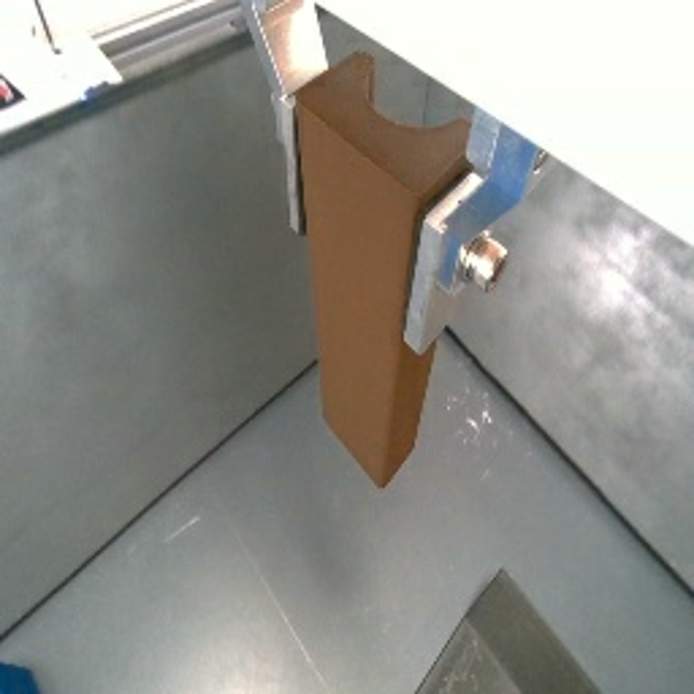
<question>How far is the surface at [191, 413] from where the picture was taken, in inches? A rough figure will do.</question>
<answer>14 in</answer>
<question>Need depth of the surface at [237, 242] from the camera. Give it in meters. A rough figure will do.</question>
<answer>0.35 m</answer>
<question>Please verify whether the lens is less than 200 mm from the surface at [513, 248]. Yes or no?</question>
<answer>no</answer>
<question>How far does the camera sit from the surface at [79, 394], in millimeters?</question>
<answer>302 mm</answer>
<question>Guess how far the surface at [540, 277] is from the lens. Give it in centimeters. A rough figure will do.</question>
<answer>39 cm</answer>
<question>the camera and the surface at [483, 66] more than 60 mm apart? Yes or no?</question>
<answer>yes</answer>
